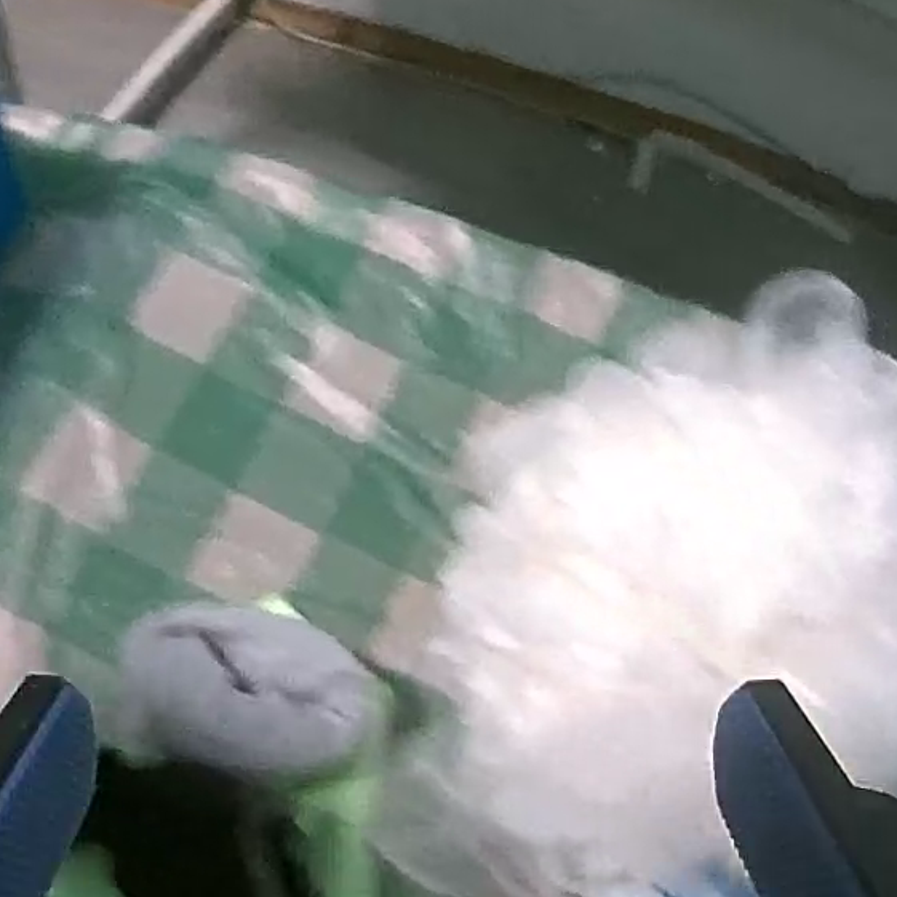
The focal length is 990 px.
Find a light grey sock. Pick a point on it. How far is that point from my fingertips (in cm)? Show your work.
Where the fingertips would meet: pixel (417, 712), depth: about 12.9 cm
Light grey sock: pixel (266, 699), depth: about 24.4 cm
Forward = object depth - fingertip depth = 24.4 - 12.9 = 11.5 cm
Right of the fingertips: about -3.7 cm
Down from the fingertips: about 3.0 cm
Distance = sqrt(forward^2 + right^2 + down^2) = sqrt(11.5^2 + (-3.7)^2 + 3.0^2) = 12.4 cm
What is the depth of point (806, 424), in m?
0.22
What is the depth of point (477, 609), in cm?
24.6
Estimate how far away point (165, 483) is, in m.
0.31
